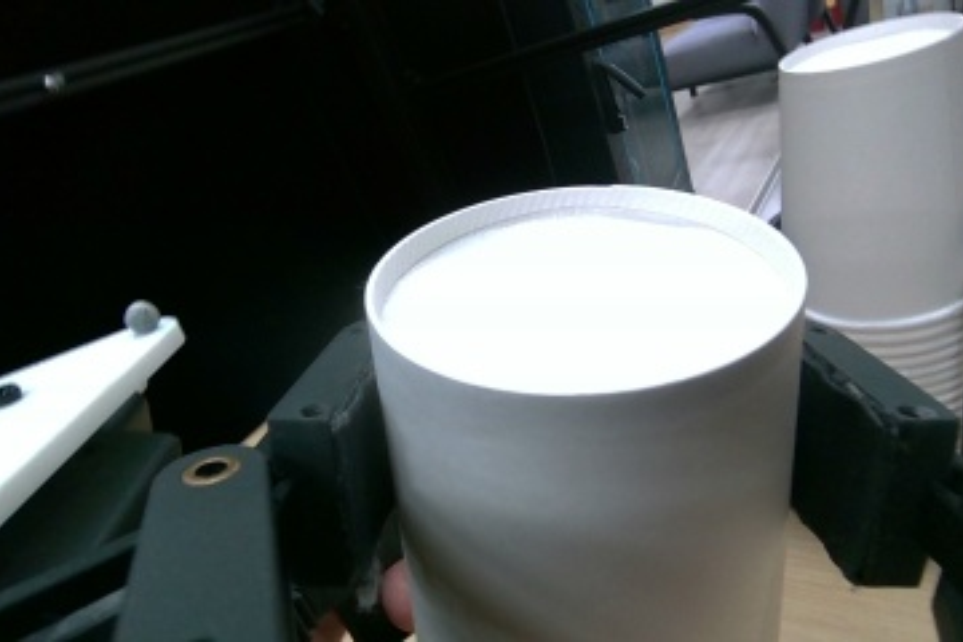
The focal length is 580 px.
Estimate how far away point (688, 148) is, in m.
2.848
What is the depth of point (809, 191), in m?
0.205
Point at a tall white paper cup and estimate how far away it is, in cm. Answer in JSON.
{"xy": [581, 308], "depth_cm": 7.5}
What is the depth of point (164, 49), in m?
1.079
